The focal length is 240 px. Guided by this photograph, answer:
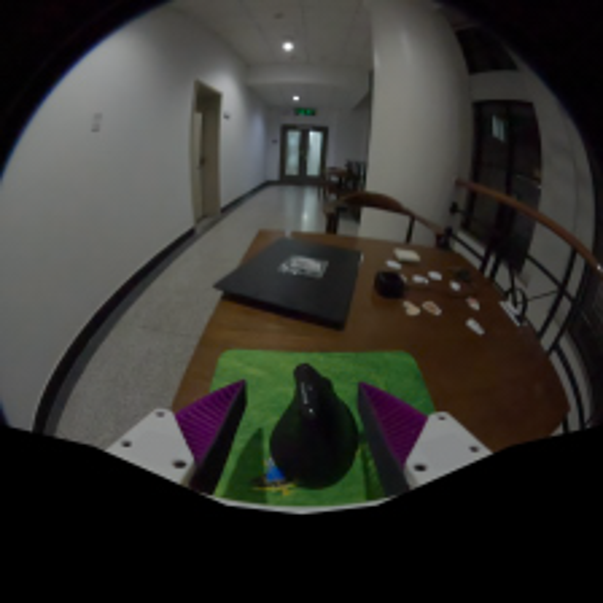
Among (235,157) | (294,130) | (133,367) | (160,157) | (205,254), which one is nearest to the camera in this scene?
(133,367)

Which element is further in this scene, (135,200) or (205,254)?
(205,254)

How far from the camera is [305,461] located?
0.465 feet

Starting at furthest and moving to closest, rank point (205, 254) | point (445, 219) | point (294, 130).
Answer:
point (294, 130) > point (205, 254) > point (445, 219)

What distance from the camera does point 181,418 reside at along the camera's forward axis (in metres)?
0.10

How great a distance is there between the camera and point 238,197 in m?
4.33

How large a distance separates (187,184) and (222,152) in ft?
4.37

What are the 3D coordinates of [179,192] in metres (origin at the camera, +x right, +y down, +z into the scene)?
(-1.317, -1.159, 2.081)

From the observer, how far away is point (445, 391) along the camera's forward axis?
24.4 cm

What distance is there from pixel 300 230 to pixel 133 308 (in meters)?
2.26

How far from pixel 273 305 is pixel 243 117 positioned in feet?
15.71

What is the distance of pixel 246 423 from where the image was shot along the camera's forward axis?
0.21 m

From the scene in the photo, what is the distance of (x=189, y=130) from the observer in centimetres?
184.4

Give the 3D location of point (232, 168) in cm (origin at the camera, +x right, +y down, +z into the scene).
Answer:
(-124.9, -239.5, 365.1)

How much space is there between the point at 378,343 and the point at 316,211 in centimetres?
404.1

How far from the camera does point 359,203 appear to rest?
4.089 feet

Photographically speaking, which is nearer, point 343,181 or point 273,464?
point 273,464

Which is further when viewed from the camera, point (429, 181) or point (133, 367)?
point (429, 181)

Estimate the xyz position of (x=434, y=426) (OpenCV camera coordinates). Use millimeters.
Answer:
(65, 61, 89)

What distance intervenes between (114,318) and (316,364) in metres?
1.75

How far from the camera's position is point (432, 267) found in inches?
21.86

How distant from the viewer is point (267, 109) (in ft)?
15.51

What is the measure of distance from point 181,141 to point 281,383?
2642 millimetres
